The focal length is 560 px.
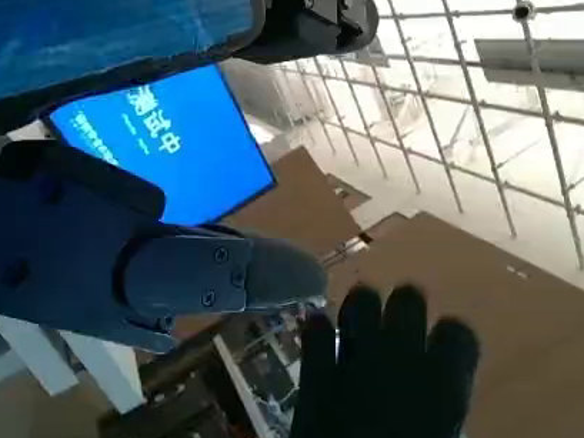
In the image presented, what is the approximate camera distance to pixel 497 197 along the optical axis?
4110mm

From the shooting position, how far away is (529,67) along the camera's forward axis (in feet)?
10.636

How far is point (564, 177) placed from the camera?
3505 millimetres

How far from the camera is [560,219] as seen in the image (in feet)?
12.177

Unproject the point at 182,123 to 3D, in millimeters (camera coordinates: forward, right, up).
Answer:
(1157, -230, 201)

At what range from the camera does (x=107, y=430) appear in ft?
9.413

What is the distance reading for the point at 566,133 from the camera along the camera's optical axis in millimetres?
3344

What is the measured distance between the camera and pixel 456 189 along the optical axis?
4.382 meters

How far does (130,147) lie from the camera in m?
1.121

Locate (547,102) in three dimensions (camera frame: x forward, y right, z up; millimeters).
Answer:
(3303, 1491, 687)

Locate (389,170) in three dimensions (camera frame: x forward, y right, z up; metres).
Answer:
(5.151, 0.881, 0.447)

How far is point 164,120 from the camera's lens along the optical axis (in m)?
1.142

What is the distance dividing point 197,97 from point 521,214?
10.852 feet
